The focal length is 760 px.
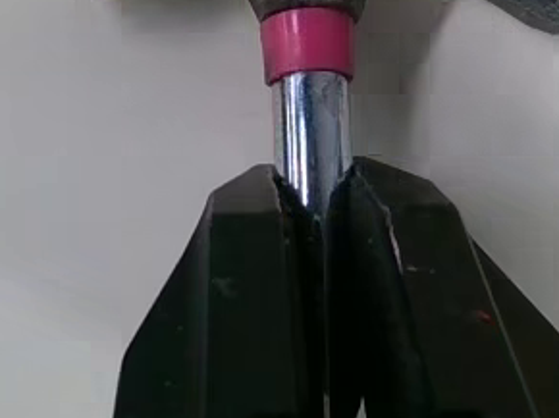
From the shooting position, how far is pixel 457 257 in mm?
74

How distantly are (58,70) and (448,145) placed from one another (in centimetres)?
5.8

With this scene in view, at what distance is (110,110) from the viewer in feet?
0.361

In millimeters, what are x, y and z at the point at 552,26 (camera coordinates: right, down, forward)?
(39, -26, 106)

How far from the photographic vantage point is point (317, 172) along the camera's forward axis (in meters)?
0.095

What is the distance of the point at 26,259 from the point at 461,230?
63 mm

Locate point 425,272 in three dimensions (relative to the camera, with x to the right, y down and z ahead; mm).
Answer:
(13, 6, 72)

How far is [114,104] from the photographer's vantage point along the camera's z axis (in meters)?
0.110

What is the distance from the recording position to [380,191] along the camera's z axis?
8.8 centimetres

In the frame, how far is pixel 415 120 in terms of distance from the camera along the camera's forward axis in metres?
0.109

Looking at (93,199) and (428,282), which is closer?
(428,282)

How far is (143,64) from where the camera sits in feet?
0.363

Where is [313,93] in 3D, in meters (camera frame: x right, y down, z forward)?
(0.004, -0.015, 0.095)

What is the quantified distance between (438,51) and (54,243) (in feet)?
0.204

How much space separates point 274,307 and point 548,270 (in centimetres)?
5.4

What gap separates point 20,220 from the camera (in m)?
0.109

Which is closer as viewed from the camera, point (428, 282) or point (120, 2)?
point (428, 282)

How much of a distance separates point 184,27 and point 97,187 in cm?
2.7

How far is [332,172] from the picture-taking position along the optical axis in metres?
0.095

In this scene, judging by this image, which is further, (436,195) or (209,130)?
(209,130)
